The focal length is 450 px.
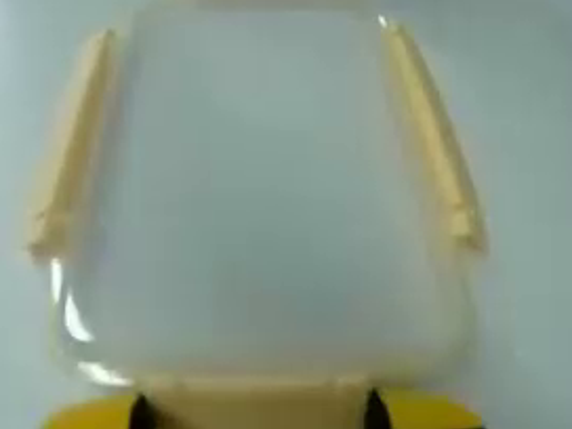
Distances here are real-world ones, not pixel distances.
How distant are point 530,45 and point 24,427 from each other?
1.047 ft

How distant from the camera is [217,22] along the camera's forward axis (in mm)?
223

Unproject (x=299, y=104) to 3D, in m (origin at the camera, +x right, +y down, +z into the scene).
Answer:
(0.006, -0.049, 0.192)

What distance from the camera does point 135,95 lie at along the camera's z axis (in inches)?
7.54

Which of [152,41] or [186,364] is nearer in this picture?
[186,364]

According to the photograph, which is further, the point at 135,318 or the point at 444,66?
the point at 444,66

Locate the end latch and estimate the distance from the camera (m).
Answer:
(249, 411), 0.125 m

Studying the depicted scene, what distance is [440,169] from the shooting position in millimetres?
159

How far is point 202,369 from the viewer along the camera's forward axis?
13.2 cm

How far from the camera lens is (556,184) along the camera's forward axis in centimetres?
17.7

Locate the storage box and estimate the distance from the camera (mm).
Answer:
(247, 194), 166 mm

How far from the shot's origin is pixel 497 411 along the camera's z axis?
127 millimetres

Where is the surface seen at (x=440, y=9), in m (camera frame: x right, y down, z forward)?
(0.098, -0.125, 0.242)

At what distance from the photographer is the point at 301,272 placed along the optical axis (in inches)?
5.94

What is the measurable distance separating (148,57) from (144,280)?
120 millimetres

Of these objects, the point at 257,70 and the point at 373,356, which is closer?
the point at 373,356

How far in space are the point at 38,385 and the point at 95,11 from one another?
0.699 feet

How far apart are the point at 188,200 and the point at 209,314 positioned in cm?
4.6

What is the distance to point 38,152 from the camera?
17.3 centimetres
